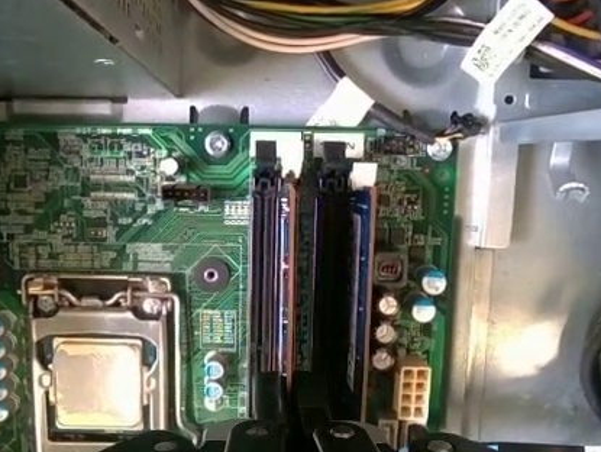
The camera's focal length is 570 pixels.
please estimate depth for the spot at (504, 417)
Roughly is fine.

Approximately 9 inches.

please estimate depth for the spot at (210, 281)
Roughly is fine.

Approximately 7 inches.

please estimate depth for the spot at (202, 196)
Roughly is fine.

Approximately 7 inches.

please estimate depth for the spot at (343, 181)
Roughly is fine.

Approximately 7 inches.

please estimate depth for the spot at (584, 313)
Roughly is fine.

Approximately 9 inches.

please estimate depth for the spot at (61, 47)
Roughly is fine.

Approximately 4 inches.

